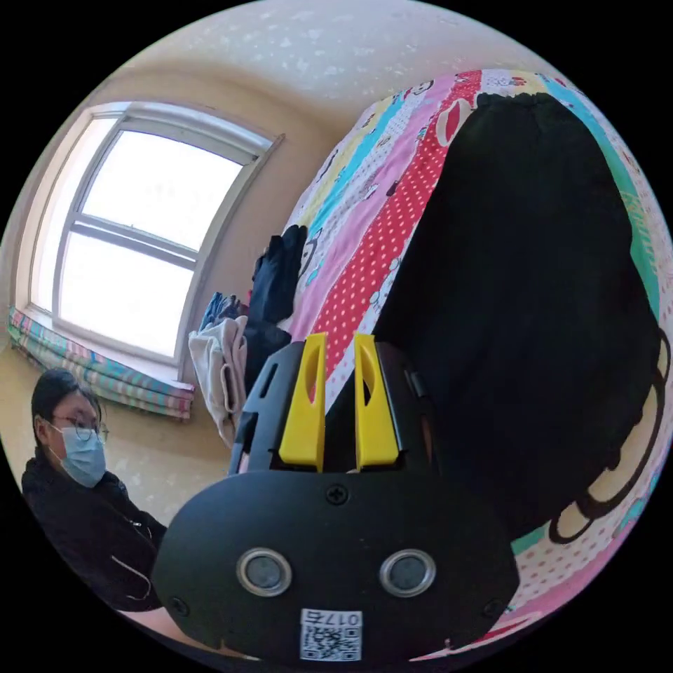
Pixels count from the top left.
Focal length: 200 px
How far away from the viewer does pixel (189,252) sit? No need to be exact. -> about 0.90 meters
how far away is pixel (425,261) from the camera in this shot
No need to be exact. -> about 0.22 meters
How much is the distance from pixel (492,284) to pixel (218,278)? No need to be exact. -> about 1.23 meters
